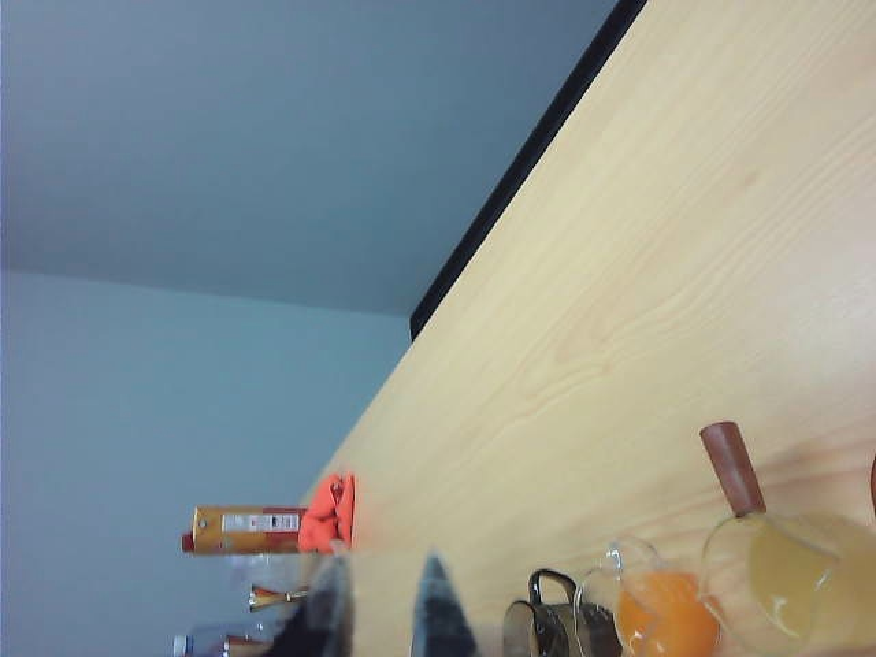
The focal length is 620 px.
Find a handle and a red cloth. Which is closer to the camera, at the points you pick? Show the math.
Handle: pixel (722, 437), depth ≈ 30.8 cm
Red cloth: pixel (326, 520), depth ≈ 104.3 cm
Compare the depths: 30.8 < 104.3
Closer: handle
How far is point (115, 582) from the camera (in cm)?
173.9
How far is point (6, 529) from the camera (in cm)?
169.0
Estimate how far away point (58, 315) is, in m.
2.061
